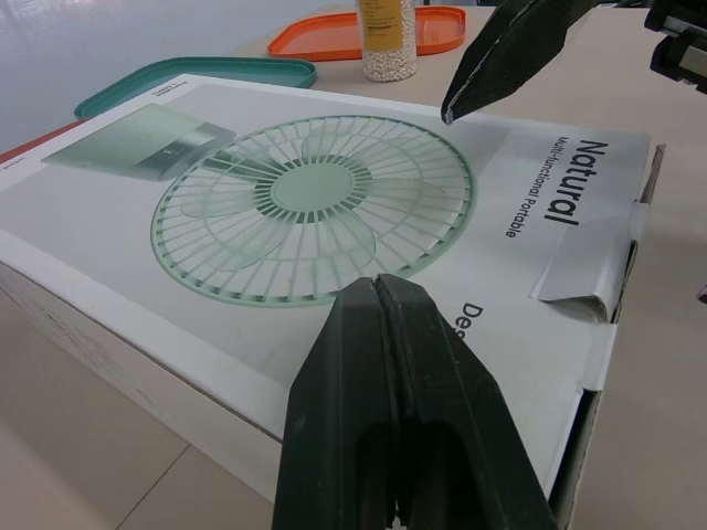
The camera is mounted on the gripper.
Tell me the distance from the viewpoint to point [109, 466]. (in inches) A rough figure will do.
Approximately 7 inches.
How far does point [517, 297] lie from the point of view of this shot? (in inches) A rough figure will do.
Approximately 4 inches.
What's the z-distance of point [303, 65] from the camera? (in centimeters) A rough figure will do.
Approximately 47 centimeters.
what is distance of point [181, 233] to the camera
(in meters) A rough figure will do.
Approximately 0.14 meters.
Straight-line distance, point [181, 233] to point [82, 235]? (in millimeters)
Approximately 37 millimeters.
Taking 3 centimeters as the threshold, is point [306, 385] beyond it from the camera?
Yes.
